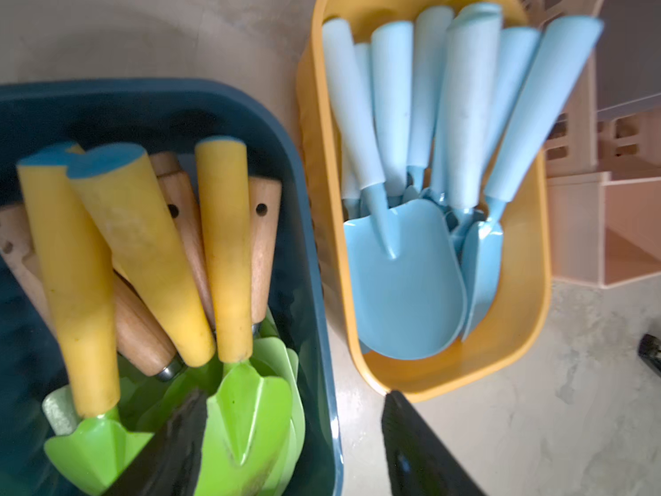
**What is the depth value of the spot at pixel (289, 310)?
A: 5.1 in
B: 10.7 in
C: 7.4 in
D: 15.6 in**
C

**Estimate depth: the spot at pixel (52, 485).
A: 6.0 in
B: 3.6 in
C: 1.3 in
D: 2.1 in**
A

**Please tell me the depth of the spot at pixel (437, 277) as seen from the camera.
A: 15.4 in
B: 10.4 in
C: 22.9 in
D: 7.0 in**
D

